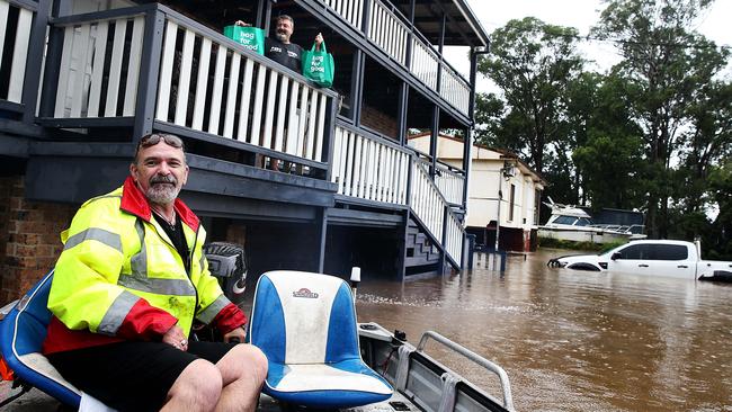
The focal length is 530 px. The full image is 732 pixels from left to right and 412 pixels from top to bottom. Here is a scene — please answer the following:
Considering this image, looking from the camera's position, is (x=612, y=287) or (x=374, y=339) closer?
(x=374, y=339)

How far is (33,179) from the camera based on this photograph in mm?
4582

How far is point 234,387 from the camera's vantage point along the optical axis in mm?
2324

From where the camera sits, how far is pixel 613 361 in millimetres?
5621

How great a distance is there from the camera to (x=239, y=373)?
7.86 feet

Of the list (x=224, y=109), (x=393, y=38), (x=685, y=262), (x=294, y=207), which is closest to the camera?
(x=224, y=109)

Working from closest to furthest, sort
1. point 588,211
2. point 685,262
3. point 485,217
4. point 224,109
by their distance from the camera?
point 224,109, point 685,262, point 485,217, point 588,211

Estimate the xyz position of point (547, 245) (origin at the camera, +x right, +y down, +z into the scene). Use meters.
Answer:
(12.52, 2.75, 36.72)

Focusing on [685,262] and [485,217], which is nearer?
[685,262]

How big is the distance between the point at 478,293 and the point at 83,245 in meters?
8.76

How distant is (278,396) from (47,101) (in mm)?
3387

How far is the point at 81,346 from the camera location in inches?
84.0

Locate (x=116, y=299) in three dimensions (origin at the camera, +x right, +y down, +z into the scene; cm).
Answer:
(-98, 37, 210)

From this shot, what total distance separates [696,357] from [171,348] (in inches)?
242

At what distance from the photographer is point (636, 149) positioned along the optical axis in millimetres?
34031

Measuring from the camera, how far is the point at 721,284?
16.3 m

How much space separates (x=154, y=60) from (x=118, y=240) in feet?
7.55

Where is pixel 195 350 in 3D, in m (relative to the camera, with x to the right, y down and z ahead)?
(-0.83, 0.70, 2.59)

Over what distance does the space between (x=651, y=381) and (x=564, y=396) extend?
49.8 inches

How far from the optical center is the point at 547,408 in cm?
398

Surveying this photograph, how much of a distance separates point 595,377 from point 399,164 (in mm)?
5524

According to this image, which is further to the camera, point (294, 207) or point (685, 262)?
point (685, 262)

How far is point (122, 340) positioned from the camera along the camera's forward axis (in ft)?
7.02
